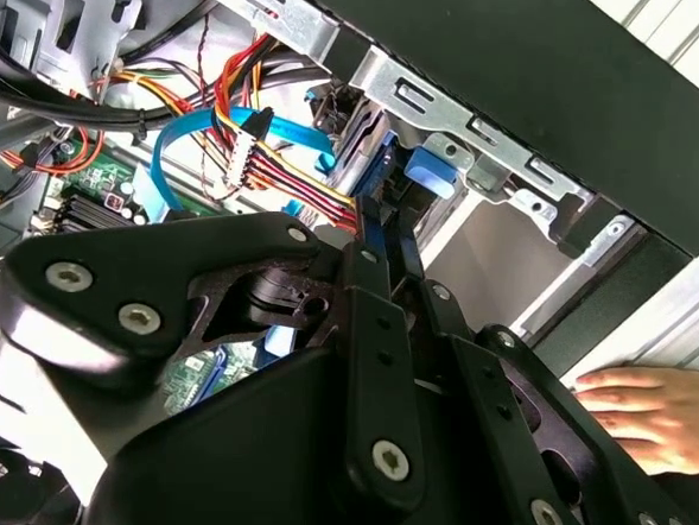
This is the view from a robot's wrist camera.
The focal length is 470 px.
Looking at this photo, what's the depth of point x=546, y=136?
13.2cm
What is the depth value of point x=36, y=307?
6.4cm
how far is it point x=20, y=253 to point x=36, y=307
1.1cm
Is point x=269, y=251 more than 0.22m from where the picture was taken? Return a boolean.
False
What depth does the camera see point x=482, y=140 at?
13.8cm
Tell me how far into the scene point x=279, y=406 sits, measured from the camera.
7.4cm
